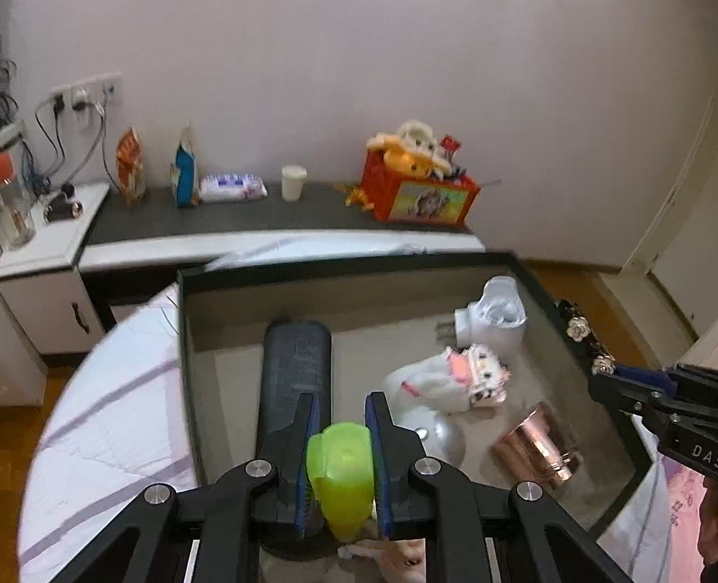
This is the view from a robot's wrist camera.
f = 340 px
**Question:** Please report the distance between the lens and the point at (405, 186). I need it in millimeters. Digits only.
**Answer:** 929

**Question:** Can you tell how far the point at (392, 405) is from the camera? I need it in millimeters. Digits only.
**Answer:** 181

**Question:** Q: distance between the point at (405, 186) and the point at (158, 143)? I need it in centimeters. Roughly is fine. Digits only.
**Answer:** 75

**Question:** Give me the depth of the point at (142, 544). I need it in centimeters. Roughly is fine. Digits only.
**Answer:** 4

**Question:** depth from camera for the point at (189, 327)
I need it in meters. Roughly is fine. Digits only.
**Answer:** 0.19

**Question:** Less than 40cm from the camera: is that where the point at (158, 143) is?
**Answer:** Nope

